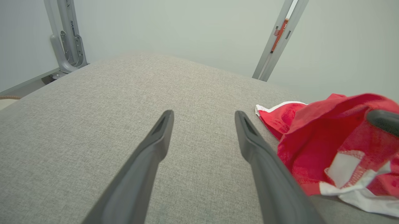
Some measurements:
closer to viewer point (74, 155) vs point (44, 204) ... Point (44, 204)
point (345, 48) or point (106, 107) nearer camera ... Point (106, 107)
camera-to-point (35, 21) distance ... 63 centimeters
measured depth of point (46, 56) ... 71 centimeters
camera-to-point (314, 36) distance ... 63 centimeters
